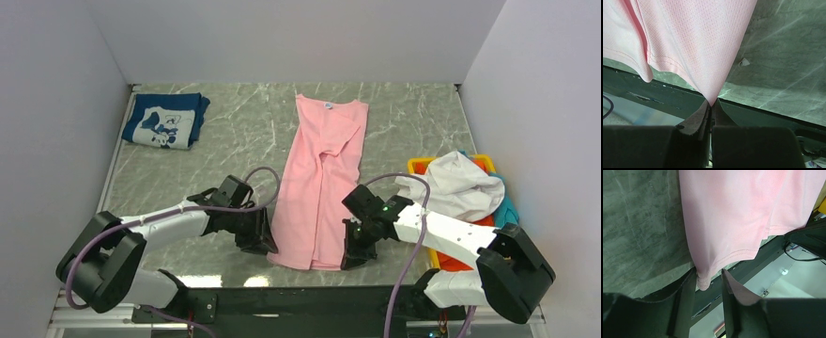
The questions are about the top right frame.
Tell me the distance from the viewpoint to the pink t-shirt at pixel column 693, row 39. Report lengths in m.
0.103 m
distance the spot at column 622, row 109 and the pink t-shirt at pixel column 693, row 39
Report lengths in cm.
51.3 cm
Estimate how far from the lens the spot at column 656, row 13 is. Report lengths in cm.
10.5 cm
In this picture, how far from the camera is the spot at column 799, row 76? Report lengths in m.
0.117 m
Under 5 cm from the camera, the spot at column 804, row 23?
No
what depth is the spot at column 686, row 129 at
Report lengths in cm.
7.2 cm
